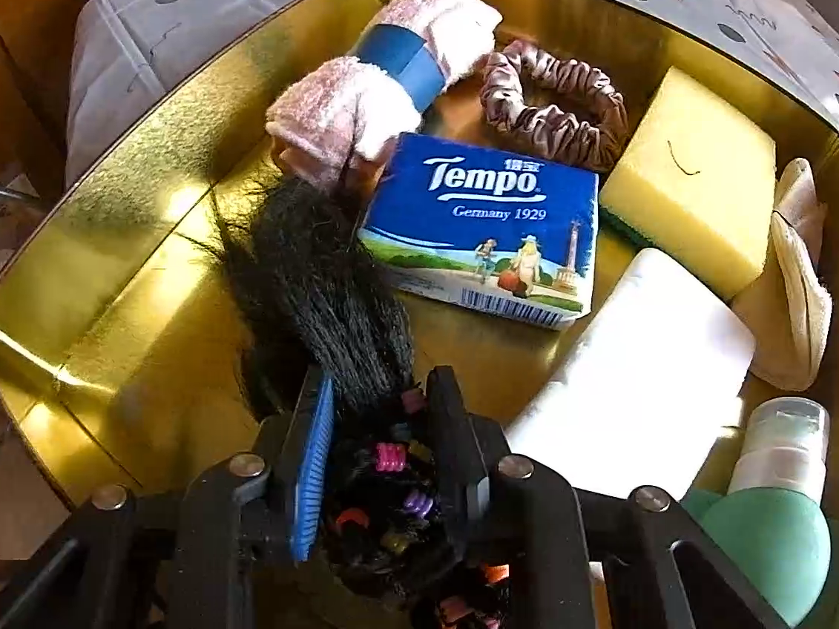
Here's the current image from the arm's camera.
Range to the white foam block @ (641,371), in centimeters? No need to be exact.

about 11 cm

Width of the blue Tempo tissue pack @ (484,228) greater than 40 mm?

yes

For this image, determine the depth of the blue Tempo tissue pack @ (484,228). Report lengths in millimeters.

about 133 mm

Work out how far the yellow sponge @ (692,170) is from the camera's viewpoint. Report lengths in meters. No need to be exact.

about 0.14 m

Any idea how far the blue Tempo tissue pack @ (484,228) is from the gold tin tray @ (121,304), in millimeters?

about 136 mm

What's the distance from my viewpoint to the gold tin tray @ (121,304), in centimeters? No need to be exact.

about 16 cm

